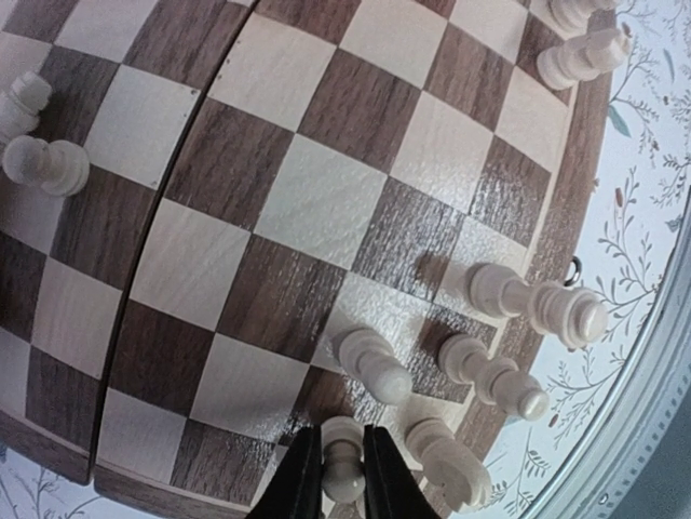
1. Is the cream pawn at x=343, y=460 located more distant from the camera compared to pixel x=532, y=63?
no
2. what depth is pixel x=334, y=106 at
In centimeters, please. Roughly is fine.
10
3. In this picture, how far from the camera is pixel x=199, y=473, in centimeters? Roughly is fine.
10
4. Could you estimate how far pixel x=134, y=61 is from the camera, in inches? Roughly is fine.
3
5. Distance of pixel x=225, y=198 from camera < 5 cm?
no
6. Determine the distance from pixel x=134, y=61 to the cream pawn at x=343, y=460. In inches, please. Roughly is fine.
5
